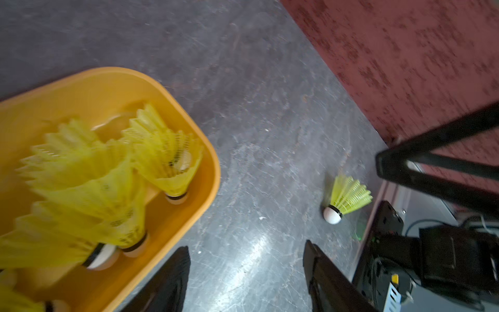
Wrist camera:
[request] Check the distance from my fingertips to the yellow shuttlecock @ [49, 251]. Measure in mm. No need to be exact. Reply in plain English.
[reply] The yellow shuttlecock @ [49, 251] is 170 millimeters away.
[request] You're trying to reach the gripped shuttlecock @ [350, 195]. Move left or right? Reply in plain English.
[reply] Right, no doubt.
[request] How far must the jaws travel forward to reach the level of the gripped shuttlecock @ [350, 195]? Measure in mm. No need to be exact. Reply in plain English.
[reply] Estimated 173 millimeters.
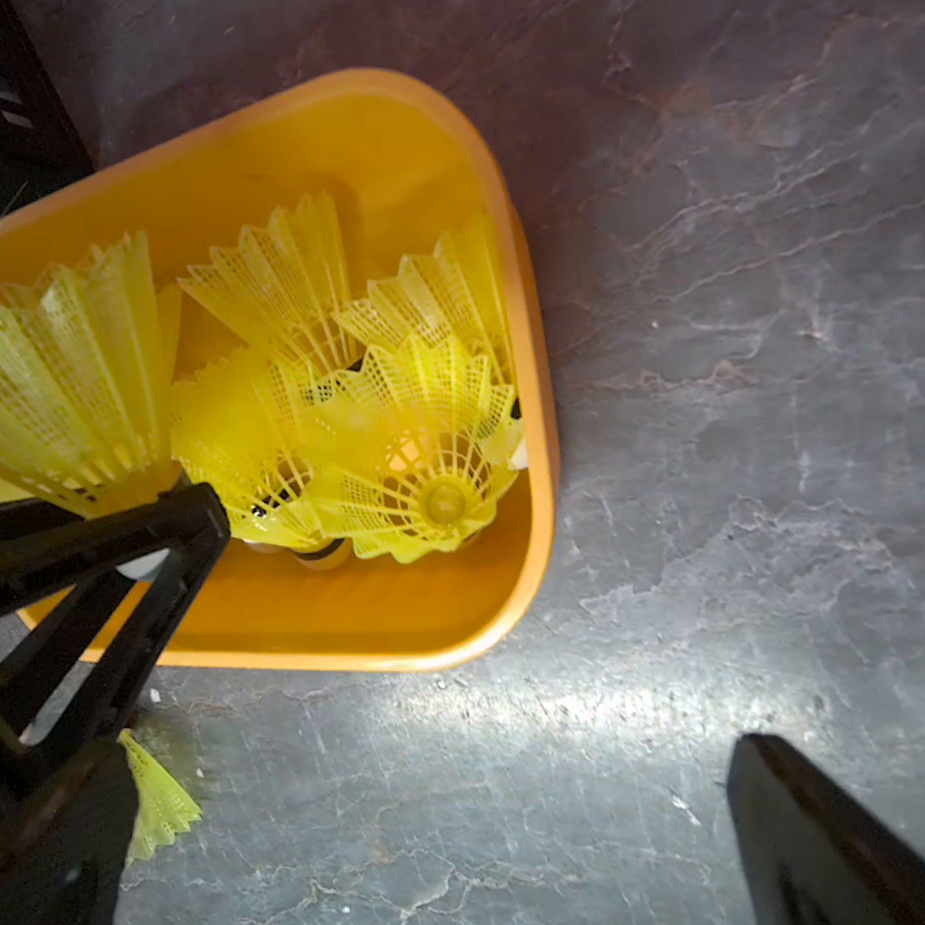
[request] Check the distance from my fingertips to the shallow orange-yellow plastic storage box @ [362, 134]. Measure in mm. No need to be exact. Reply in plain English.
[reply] The shallow orange-yellow plastic storage box is 169 millimeters away.
